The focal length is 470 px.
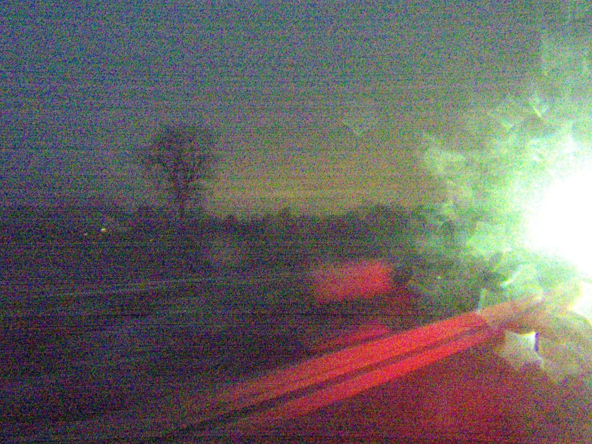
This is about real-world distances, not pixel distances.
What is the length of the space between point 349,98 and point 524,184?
63.1 meters

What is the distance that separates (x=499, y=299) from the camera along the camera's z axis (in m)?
9.31

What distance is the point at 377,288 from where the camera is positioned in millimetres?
9750

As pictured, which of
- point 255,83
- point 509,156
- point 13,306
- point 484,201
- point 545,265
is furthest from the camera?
point 484,201

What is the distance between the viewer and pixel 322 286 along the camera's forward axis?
32.3 ft

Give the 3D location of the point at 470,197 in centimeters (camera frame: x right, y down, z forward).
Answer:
(2535, -347, 7085)

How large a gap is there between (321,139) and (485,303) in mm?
7466

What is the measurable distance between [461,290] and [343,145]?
708 centimetres

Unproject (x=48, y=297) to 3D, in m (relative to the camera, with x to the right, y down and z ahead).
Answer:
(-4.88, 1.44, 9.07)

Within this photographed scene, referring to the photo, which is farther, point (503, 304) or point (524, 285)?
point (524, 285)

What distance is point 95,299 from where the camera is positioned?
8185mm

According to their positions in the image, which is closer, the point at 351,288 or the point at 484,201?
the point at 351,288

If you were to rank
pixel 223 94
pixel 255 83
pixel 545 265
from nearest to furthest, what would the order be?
pixel 255 83 < pixel 223 94 < pixel 545 265

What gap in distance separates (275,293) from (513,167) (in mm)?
56303

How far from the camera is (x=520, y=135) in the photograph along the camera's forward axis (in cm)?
7522

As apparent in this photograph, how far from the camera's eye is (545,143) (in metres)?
67.7

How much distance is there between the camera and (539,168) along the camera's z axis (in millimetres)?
58701

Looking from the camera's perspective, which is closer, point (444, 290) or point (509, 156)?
point (444, 290)

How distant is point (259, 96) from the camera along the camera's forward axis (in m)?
2.00

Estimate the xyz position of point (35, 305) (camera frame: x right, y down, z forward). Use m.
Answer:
(-4.28, 1.33, 7.54)

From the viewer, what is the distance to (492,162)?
6535 centimetres

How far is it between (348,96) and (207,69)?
1.10m

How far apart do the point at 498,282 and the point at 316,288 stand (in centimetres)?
430
